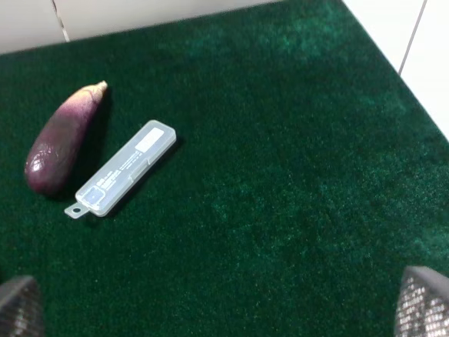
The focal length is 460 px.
Determine the axial distance between the fingertips and the white barcode label at [155, 134]. Answer in inches. No need to be exact. Leave out the unit.
Answer:
15
How much farther forward along the approach axis is the eggplant at [53, 153] than the fingertips, in inches? No need to be exact. Leave out the unit.
Answer:
13
Does the extended centerline of the gripper come within 1 inch of the white barcode label at [155, 134]?
Answer:
Nope.
Is the eggplant at [53, 153] further left than the gripper is?
Answer:
Yep.
